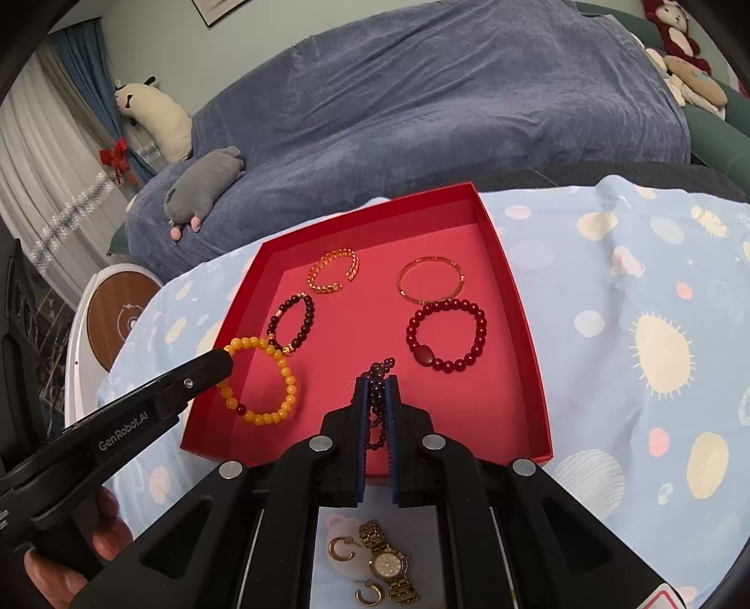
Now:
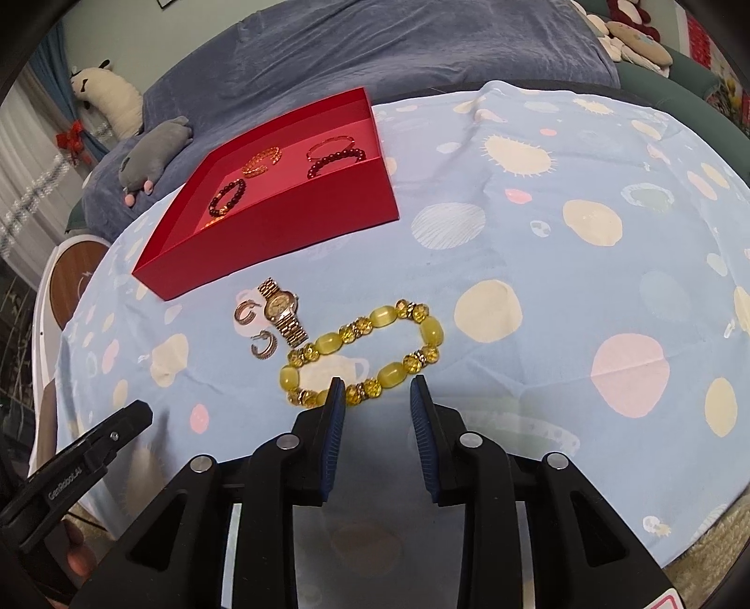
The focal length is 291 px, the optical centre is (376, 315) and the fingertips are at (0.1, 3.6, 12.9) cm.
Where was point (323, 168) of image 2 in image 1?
[425, 325]
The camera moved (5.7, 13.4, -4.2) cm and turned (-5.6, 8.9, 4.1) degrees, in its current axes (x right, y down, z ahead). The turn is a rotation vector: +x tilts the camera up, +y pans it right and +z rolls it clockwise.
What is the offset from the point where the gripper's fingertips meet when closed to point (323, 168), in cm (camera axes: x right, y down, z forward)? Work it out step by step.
In image 1: (425, 325)
Lens distortion: too large to triangulate
Estimated depth ≈ 26.9 cm
Right of the camera ≈ -5.5 cm
Down from the camera ≈ -15.1 cm
Offset = (right, down, depth) - fingertips = (-5.5, -15.1, 26.9) - (0.1, 3.6, 12.9) = (-5.6, -18.7, 14.0) cm
If I closed now, would that point be between the fingertips? no
